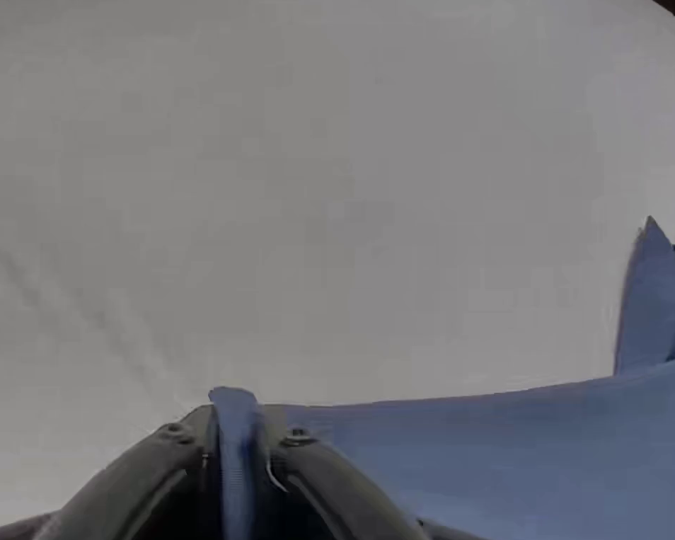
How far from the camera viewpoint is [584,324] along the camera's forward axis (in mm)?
154

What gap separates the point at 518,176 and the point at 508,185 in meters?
0.011

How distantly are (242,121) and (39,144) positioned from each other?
0.409 feet

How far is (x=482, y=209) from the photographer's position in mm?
177

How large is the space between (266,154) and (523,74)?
198mm

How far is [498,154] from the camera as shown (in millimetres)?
198

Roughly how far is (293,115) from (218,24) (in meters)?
0.137

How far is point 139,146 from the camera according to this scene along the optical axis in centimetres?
18.4

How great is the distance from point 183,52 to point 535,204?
0.779ft

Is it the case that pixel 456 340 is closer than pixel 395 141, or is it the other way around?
pixel 456 340

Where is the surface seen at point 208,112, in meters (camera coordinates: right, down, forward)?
(-0.068, -0.086, 0.200)

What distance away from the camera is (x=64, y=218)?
0.516 feet

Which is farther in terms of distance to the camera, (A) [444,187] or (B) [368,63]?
(B) [368,63]

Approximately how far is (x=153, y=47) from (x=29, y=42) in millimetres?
162

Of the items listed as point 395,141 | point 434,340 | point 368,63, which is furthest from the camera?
point 368,63

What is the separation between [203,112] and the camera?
0.657 feet

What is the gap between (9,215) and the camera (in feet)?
0.510

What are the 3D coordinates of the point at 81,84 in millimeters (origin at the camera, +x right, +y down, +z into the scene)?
(-170, -128, 216)

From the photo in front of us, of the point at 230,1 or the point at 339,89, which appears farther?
the point at 230,1

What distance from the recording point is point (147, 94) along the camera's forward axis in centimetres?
20.8

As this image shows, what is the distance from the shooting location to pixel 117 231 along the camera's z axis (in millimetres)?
157

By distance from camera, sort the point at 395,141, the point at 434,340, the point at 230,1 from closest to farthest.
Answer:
the point at 434,340 → the point at 395,141 → the point at 230,1

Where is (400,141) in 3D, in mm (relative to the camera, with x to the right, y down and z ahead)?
(34, -64, 197)
